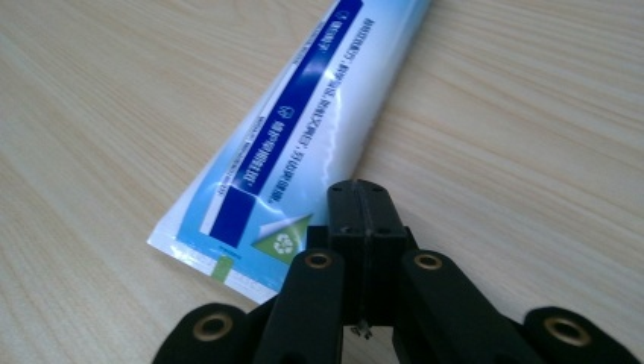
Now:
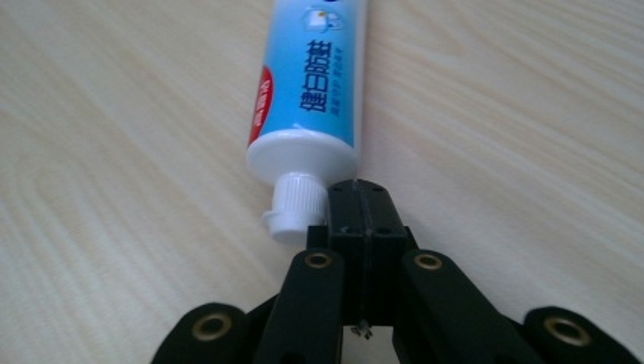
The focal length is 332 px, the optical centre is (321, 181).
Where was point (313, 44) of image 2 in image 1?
moved
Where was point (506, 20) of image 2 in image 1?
[440, 47]
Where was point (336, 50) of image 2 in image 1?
moved
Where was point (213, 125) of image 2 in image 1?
[139, 181]
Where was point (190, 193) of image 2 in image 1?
[109, 258]
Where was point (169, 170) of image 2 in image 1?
[89, 234]
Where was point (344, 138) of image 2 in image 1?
moved
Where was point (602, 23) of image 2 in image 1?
[534, 42]
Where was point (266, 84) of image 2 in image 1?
moved
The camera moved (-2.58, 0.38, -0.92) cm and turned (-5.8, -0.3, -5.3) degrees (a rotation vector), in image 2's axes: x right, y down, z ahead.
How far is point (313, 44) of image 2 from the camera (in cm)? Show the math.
In image 1: it moved, so can't triangulate
Estimated depth ≈ 12.3 cm
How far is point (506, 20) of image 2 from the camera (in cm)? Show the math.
In image 1: (440, 47)
Lens distortion: small
With the camera's turn undone = (440, 47) rotated by (5.8, 0.3, 5.3) degrees = (462, 18)
Shift in x = 462 − 506 = -44 px
Pixels from centre = 462 − 321 = 141 px
Depth = (focal length × move right − pixels from centre × move ahead) / shift = (332 × (-2.58) − 141 × (-0.92)) / (-44) = (-856.56 − (-129.72)) / (-44) = -726.84 / (-44) = 16.5 cm
